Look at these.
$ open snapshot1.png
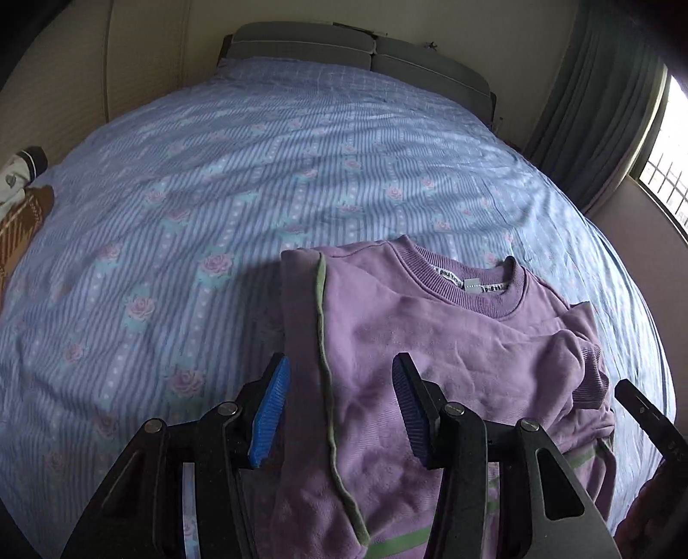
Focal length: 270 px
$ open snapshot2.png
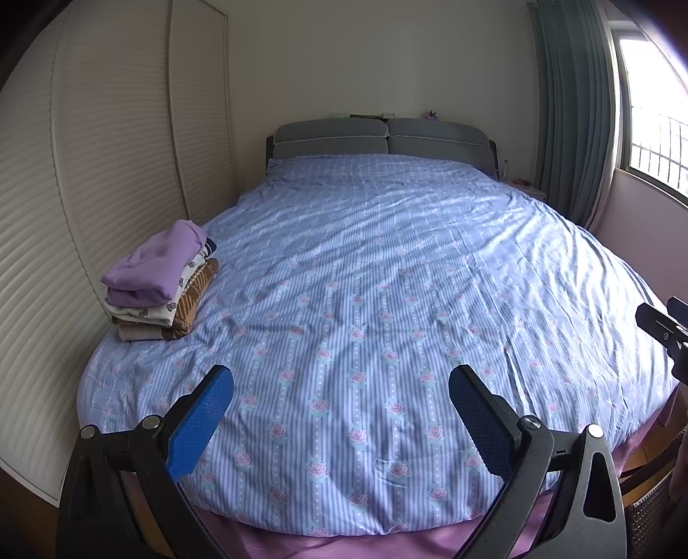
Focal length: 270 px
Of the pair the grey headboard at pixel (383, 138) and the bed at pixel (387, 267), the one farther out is the grey headboard.
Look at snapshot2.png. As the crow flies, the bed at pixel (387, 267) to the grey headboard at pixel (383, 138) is 167.8 centimetres.
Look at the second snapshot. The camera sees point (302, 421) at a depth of 31.0 centimetres.
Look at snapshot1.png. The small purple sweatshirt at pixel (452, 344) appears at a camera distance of 16.5 centimetres.
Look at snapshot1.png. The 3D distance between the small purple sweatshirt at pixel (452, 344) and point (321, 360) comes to 9.2 centimetres.
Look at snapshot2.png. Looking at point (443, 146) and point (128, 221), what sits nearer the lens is point (128, 221).
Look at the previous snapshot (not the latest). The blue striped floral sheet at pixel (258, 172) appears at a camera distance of 25.5 centimetres.
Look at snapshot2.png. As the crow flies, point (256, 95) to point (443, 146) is 168.8 centimetres.
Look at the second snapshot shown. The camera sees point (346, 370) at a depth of 37.4 centimetres.
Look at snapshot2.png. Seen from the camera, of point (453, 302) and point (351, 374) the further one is point (453, 302).
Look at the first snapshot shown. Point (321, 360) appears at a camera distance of 12.9 centimetres.
